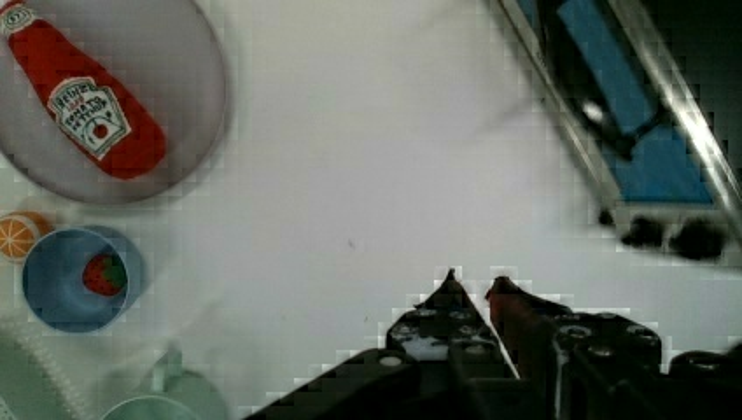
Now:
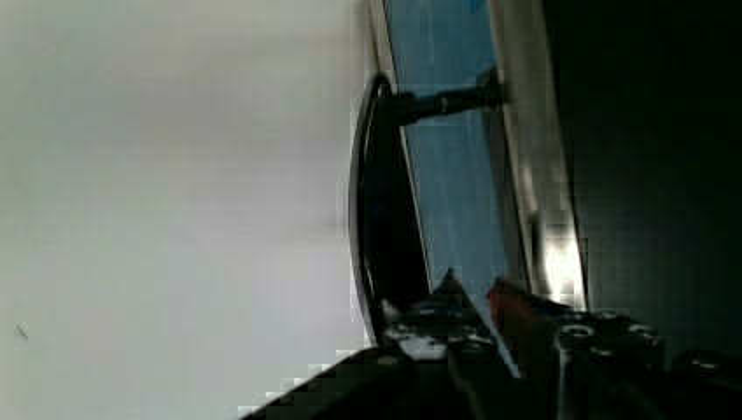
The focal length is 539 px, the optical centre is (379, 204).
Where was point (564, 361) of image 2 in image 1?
on the gripper
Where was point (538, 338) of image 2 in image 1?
on the gripper
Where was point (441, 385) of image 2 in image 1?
on the gripper
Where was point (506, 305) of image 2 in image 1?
on the gripper
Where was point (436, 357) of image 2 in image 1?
on the gripper
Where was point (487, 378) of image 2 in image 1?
on the gripper
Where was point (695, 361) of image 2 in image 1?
on the gripper
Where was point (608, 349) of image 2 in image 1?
on the gripper
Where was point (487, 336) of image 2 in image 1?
on the gripper
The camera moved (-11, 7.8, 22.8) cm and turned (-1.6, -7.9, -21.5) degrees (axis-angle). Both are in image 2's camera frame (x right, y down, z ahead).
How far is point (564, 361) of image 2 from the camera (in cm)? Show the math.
Same point in image 1: it moves with the camera, so can't triangulate
Estimated depth ≈ 11.9 cm
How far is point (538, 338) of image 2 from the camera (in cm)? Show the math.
Same point in image 1: it moves with the camera, so can't triangulate
Estimated depth ≈ 13.2 cm
